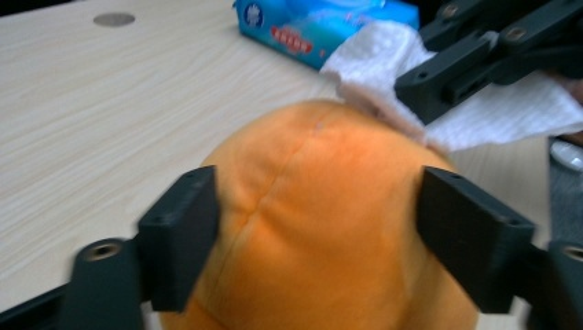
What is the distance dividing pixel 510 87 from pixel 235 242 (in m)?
0.120

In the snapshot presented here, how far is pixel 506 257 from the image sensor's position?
0.213ft

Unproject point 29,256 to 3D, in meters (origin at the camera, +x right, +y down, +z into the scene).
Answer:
(-0.146, 0.051, 0.165)

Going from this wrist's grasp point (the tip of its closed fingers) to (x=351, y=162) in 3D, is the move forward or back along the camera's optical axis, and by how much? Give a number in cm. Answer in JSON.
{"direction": "back", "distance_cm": 2.4}

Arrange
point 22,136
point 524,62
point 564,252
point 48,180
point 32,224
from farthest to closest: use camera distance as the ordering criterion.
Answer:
1. point 22,136
2. point 48,180
3. point 32,224
4. point 524,62
5. point 564,252

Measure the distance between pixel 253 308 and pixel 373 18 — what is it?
314 mm

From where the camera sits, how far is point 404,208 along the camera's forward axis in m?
0.090

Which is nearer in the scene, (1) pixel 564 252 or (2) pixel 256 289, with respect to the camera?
(1) pixel 564 252

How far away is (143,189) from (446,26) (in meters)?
0.199

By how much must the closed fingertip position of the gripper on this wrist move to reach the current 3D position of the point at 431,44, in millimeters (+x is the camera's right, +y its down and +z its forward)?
(46, -56, 5)

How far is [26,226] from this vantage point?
0.582 feet

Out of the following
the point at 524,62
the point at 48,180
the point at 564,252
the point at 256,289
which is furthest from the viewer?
the point at 48,180

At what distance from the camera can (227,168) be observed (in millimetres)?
100

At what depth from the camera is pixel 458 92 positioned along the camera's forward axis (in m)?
0.106

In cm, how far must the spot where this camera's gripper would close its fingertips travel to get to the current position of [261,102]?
19.3

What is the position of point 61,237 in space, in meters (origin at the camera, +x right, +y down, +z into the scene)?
(-0.136, 0.042, 0.175)

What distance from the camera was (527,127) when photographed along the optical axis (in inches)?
4.29

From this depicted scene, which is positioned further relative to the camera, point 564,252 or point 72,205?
point 72,205

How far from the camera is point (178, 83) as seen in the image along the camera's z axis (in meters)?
0.298

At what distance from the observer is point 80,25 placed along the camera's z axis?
36.4 cm

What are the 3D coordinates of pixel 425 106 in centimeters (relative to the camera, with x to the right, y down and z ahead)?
(4.9, -2.1, 10.9)

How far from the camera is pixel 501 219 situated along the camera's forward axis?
0.064m

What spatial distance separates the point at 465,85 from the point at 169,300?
113 mm

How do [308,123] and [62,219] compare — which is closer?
[308,123]

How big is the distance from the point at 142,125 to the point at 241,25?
201 mm

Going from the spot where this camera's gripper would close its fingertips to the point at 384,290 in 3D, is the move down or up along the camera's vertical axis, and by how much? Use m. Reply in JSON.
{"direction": "down", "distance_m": 0.028}
